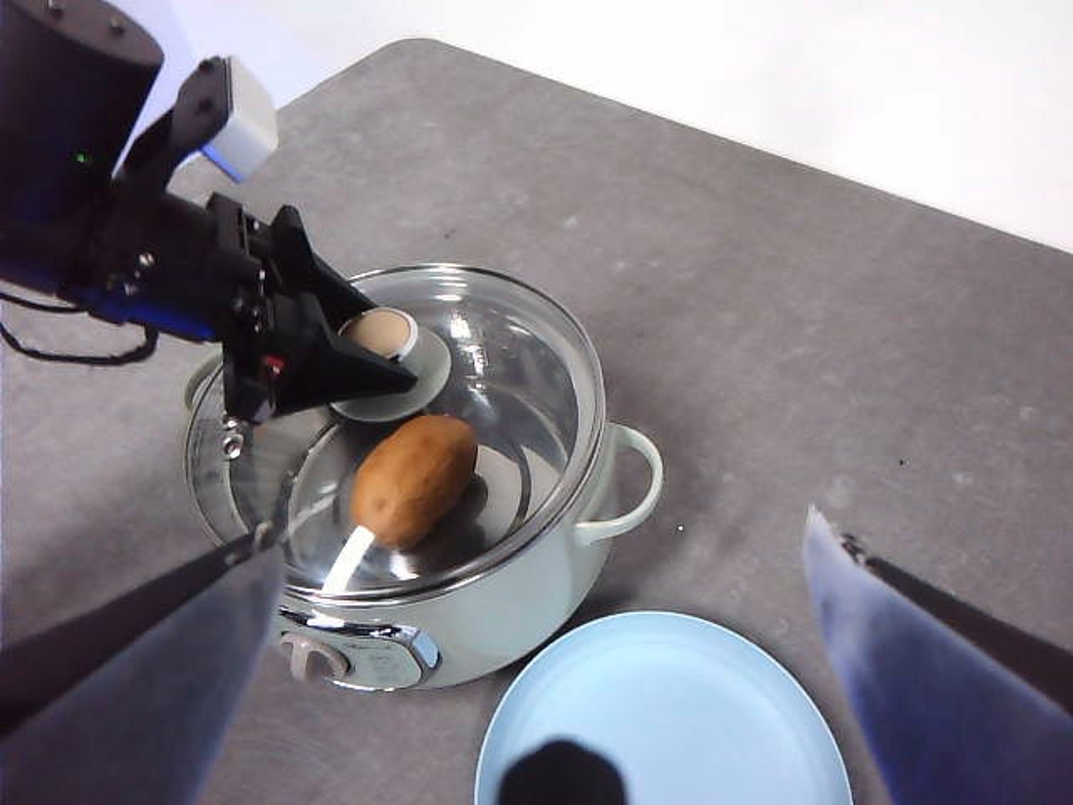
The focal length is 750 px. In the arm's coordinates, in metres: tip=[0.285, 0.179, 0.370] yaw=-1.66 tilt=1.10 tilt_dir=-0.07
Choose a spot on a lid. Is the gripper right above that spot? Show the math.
Lid: pixel (522, 386)
Going straight down, the gripper lands: below the image
Offset right in the image ≈ -0.025 m
Offset up in the image ≈ 0.279 m
Image right, in the arm's axes = (cos(yaw), sin(yaw)) = (cos(-1.66), sin(-1.66)) = (-0.089, -0.996)
Image up, in the arm's axes = (-sin(yaw), cos(yaw)) = (0.996, -0.089)
Move = offset right · image right + offset up · image up = -0.025 · (-0.089, -0.996) + 0.279 · (0.996, -0.089) = (0.280, 0.000) m
Goal = tip + move = (0.285, 0.179) + (0.280, 0.000) = (0.565, 0.179) m
Length of the move = √(0.280² + 0.000²) = 0.280 m
Lined up (within 0.02 m)? 0.280 ≥ 0.02, so no
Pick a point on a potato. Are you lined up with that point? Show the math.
Potato: pixel (411, 478)
Going straight down, the gripper lands: below the image
Offset right in the image ≈ -0.089 m
Offset up in the image ≈ 0.197 m
Image right, in the arm's axes = (cos(yaw), sin(yaw)) = (cos(-1.66), sin(-1.66)) = (-0.089, -0.996)
Image up, in the arm's axes = (-sin(yaw), cos(yaw)) = (0.996, -0.089)
Move = offset right · image right + offset up · image up = -0.089 · (-0.089, -0.996) + 0.197 · (0.996, -0.089) = (0.204, 0.071) m
Goal = tip + move = (0.285, 0.179) + (0.204, 0.071) = (0.489, 0.250) m
Length of the move = √(0.204² + 0.071²) = 0.216 m
Lined up (within 0.02 m)? 0.216 ≥ 0.02, so no
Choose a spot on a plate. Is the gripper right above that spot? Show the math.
Plate: pixel (671, 723)
Going straight down, the gripper lands: below the image
Offset right in the image ≈ 0.064 m
Offset up in the image ≈ 0.087 m
Image right, in the arm's axes = (cos(yaw), sin(yaw)) = (cos(-1.66), sin(-1.66)) = (-0.089, -0.996)
Image up, in the arm's axes = (-sin(yaw), cos(yaw)) = (0.996, -0.089)
Move = offset right · image right + offset up · image up = 0.064 · (-0.089, -0.996) + 0.087 · (0.996, -0.089) = (0.081, -0.071) m
Goal = tip + move = (0.285, 0.179) + (0.081, -0.071) = (0.366, 0.108) m
Length of the move = √(0.081² + (-0.071)²) = 0.108 m
Lined up (within 0.02 m)? 0.108 ≥ 0.02, so no
